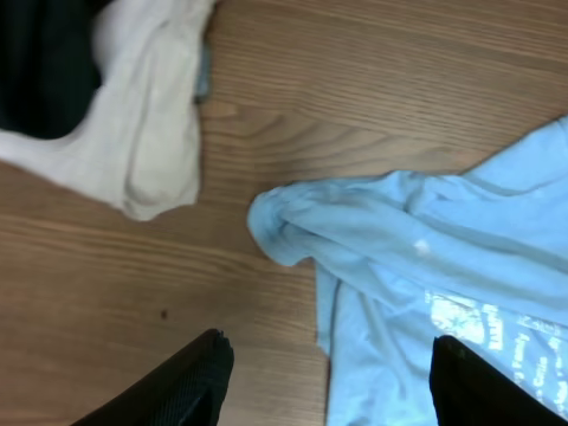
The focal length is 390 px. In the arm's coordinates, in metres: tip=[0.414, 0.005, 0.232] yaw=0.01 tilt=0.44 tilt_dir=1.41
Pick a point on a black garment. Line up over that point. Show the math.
Black garment: at (26, 82)
Spot straight below the gripper: (309, 250)
Gap right in the picture ≈ -0.165 m
Gap up in the picture ≈ 0.106 m
Picture right, in the arm's axes = (cos(yaw), sin(yaw)) = (cos(0.01), sin(0.01)) = (1.000, 0.010)
Picture up, in the arm's axes = (-sin(yaw), cos(yaw)) = (-0.010, 1.000)
Move = gap right · picture right + gap up · picture up = -0.165 · (1.000, 0.010) + 0.106 · (-0.010, 1.000) = (-0.166, 0.104) m
New position = tip + move = (0.414, 0.005) + (-0.166, 0.104) = (0.248, 0.109) m
Length of the move = √((-0.166)² + 0.104²) = 0.196 m
Lined up already (within 0.02 m)? 0.196 ≥ 0.02, so no
